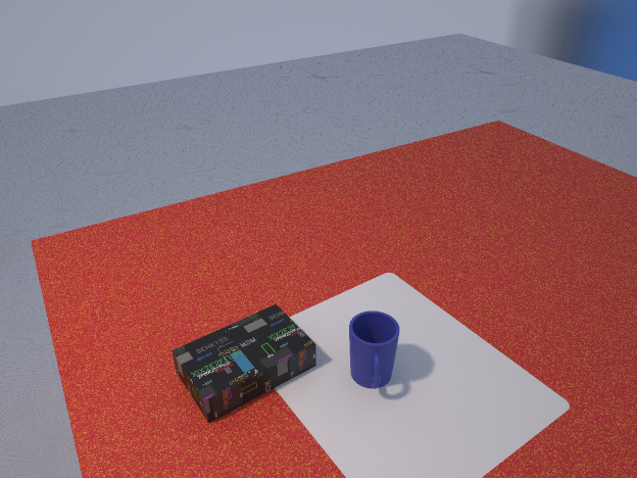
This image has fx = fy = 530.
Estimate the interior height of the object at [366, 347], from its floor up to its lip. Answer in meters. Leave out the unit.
0.10
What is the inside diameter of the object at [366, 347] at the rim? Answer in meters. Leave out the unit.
0.07
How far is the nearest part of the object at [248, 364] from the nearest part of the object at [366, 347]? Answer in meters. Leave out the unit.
0.06
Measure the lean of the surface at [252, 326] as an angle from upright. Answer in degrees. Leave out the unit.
90
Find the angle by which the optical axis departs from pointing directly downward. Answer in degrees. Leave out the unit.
57
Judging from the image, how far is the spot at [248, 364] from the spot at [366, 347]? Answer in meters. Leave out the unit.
0.19
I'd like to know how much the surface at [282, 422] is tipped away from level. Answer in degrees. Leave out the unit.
0
